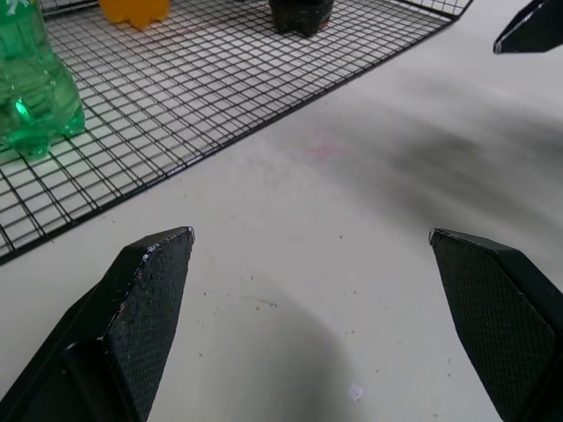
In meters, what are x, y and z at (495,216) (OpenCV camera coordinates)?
(0.109, 0.002, 0.174)

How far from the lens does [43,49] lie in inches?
6.79

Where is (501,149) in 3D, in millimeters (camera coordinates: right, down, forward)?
(138, -39, 213)

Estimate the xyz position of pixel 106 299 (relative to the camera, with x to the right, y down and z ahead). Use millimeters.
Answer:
(-32, 16, 63)

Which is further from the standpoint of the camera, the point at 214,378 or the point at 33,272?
the point at 33,272

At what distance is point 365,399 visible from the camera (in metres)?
0.117

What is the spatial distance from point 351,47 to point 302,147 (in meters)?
0.150

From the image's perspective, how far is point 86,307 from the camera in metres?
0.061

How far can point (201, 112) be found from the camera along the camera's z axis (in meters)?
0.228

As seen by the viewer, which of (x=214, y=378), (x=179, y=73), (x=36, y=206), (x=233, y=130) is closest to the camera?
(x=214, y=378)

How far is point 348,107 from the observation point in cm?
23.9

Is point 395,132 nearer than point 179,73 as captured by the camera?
Yes

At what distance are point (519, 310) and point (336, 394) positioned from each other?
7.4cm

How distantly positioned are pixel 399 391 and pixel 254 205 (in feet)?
0.337

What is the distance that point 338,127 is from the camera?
223 mm

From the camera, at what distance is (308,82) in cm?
26.0

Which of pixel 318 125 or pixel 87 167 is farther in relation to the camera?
pixel 318 125

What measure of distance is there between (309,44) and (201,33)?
9.7 centimetres

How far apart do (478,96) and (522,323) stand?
244 mm

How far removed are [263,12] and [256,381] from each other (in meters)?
0.347

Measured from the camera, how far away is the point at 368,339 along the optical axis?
0.131 meters

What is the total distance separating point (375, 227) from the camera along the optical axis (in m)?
0.168

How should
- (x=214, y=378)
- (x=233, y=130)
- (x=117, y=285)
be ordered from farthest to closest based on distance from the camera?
(x=233, y=130) → (x=214, y=378) → (x=117, y=285)
